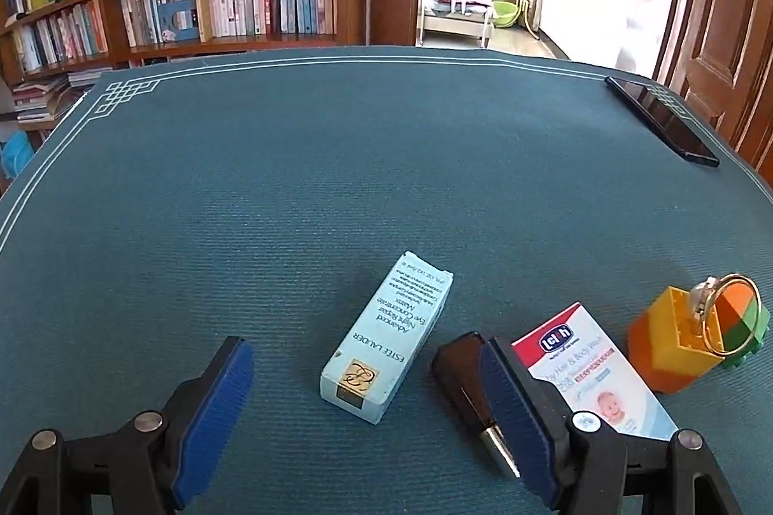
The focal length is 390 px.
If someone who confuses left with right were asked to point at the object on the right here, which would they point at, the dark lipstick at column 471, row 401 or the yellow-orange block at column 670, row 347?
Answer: the dark lipstick
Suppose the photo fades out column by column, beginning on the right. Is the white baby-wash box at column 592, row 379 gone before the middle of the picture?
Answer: yes
